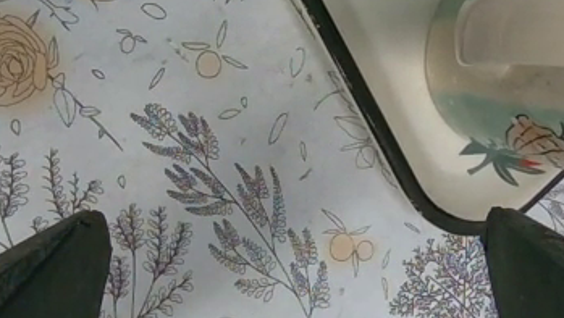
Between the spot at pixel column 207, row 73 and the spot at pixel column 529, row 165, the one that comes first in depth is the spot at pixel column 207, row 73.
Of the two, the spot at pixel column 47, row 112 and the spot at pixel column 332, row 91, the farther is the spot at pixel column 332, row 91.
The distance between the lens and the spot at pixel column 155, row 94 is 23.3 centimeters.
